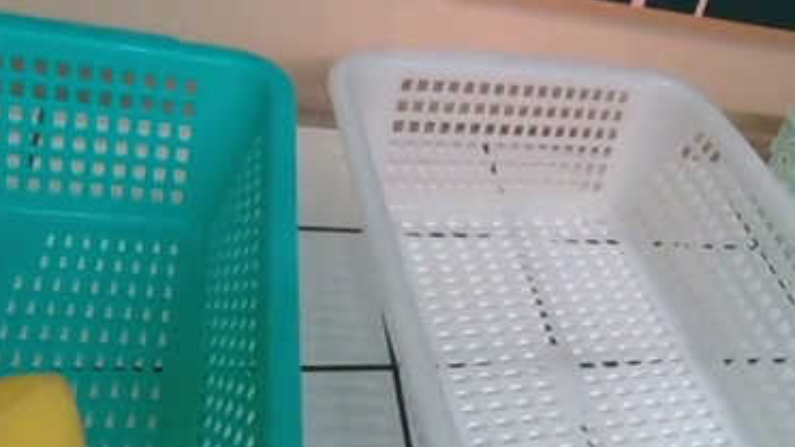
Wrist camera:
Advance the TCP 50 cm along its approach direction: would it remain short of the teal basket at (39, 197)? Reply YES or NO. NO
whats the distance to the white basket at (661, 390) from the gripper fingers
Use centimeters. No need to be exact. 43
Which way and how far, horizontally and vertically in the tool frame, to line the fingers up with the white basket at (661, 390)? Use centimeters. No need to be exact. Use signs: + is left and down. -10, 29
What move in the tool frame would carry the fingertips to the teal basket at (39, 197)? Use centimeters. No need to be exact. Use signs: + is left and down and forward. 24, 17, 32
